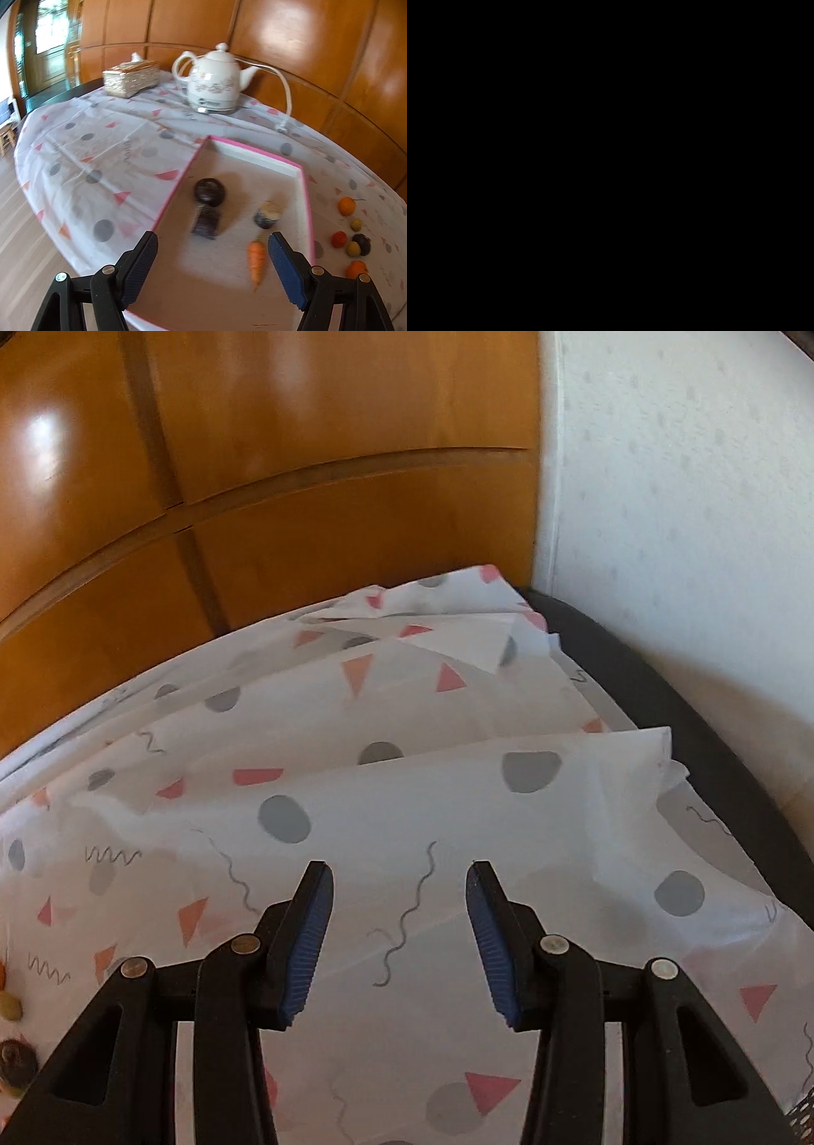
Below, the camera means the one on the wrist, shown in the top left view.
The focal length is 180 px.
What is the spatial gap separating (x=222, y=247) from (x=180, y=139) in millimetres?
235

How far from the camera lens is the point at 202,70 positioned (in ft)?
1.389

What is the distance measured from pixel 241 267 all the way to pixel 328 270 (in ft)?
0.480

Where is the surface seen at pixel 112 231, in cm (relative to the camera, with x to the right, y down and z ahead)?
(-11.7, 8.0, 19.3)

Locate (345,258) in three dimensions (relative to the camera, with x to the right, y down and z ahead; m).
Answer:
(0.240, 0.150, 0.198)

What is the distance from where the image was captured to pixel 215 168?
30.4cm

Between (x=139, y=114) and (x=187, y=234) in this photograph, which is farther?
(x=139, y=114)

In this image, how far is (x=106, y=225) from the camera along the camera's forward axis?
19.8 centimetres

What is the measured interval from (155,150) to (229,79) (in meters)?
0.268

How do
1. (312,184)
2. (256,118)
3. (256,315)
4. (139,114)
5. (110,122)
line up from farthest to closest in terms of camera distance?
(256,118), (139,114), (110,122), (312,184), (256,315)

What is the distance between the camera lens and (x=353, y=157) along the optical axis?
434 mm

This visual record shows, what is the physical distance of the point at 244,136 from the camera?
0.391 metres

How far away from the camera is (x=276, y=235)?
3.84 inches

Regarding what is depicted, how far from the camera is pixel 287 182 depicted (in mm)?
306

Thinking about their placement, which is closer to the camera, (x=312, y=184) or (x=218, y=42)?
(x=312, y=184)

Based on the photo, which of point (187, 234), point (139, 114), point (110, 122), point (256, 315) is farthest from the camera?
point (139, 114)

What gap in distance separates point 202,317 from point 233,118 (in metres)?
0.417

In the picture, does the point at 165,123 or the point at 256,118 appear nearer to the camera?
the point at 165,123

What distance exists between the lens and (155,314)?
0.128 m

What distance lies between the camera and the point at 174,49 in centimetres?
60.3

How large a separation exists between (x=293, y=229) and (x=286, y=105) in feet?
1.388

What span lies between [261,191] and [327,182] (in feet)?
0.686

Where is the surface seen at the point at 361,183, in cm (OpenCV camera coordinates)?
(43.7, 3.5, 35.0)
